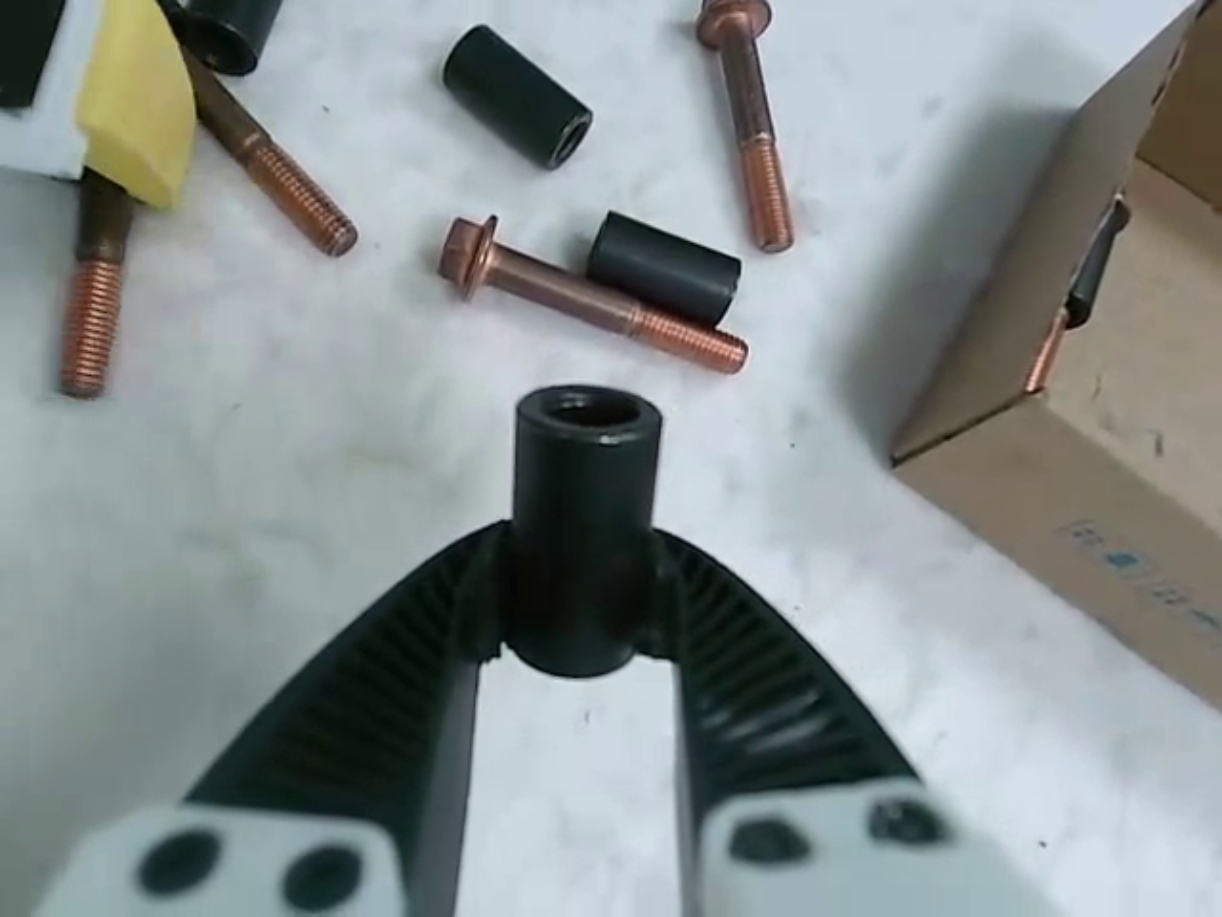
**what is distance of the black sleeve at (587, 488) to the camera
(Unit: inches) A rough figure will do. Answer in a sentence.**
Measured from the camera, the black sleeve at (587, 488) is 4 inches away.

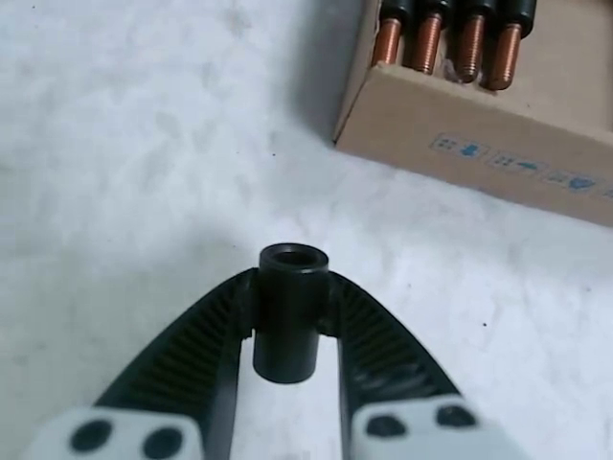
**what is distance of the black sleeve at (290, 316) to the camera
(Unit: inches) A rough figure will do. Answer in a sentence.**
Measured from the camera, the black sleeve at (290, 316) is 5 inches away.

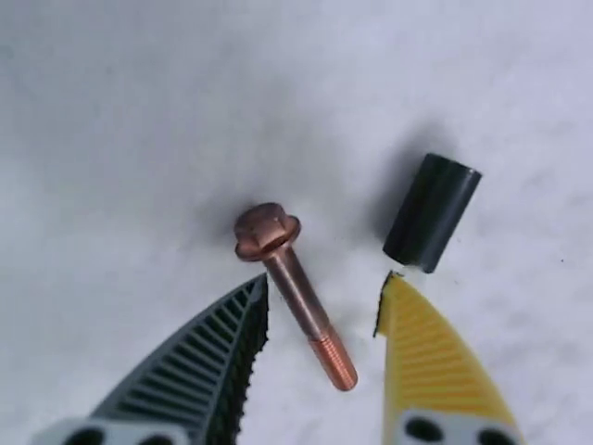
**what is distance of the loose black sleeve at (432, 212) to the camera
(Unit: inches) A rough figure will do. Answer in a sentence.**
Measured from the camera, the loose black sleeve at (432, 212) is 5 inches away.

